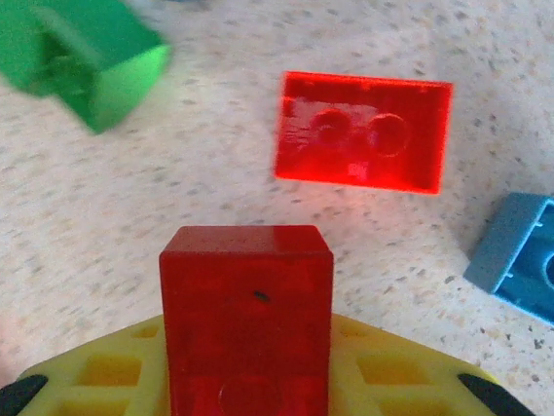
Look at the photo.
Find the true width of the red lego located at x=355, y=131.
1.2 inches
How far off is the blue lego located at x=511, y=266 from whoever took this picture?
4.4 inches
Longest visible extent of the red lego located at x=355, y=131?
1.9 inches
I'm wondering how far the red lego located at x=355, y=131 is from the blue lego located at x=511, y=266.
2.4 inches
